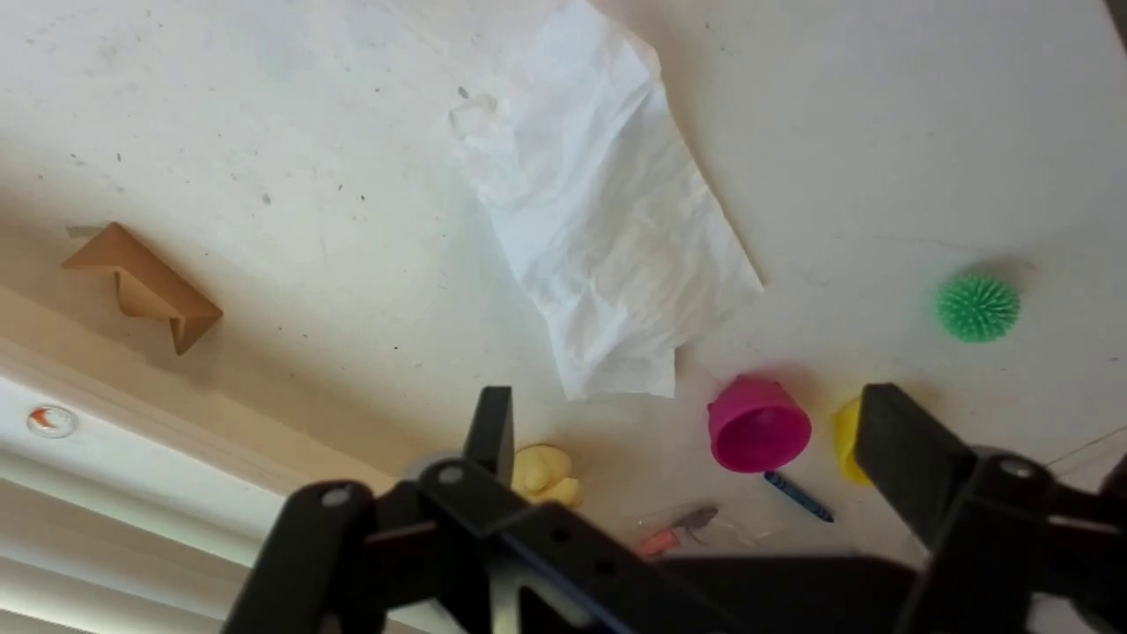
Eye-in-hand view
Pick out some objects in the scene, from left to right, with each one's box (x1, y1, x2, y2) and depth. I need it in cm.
white paper towel: [451, 0, 762, 399], 28.6 cm
pink plastic cup: [707, 376, 811, 473], 40.5 cm
green spiky ball: [937, 273, 1020, 343], 34.5 cm

